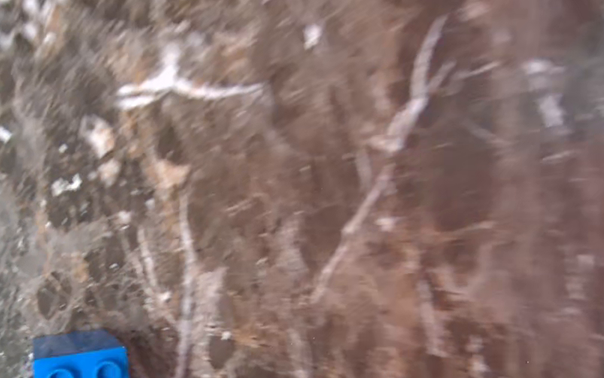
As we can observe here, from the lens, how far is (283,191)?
10.60 inches

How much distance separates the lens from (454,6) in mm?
335

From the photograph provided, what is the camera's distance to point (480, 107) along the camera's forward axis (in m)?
0.339

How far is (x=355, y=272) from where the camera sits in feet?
0.939

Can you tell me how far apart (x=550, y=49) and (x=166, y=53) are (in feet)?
0.818

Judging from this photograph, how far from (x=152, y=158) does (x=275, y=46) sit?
8.4cm

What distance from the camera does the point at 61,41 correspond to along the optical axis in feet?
0.732

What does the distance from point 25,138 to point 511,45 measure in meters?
0.286

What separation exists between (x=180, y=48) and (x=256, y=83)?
4.1cm

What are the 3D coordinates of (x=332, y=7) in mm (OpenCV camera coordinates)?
(12, -84, 294)

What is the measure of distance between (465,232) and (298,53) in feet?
0.463

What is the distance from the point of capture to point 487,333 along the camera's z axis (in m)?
0.330

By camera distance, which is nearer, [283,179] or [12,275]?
[12,275]

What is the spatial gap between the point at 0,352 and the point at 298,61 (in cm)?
19.6

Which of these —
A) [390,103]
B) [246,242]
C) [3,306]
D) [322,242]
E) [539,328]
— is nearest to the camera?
[3,306]

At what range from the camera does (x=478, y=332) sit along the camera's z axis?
12.83 inches

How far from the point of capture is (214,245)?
0.812 ft

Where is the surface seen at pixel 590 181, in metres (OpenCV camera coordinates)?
(0.188, 0.000, 0.383)

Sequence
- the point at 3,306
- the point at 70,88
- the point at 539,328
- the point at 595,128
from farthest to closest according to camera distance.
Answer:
1. the point at 595,128
2. the point at 539,328
3. the point at 70,88
4. the point at 3,306

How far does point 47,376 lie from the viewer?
15.0cm

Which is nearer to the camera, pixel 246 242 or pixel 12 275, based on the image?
pixel 12 275

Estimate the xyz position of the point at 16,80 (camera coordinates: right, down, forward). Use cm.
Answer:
(-12.2, -4.3, 21.2)

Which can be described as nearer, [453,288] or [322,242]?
[322,242]
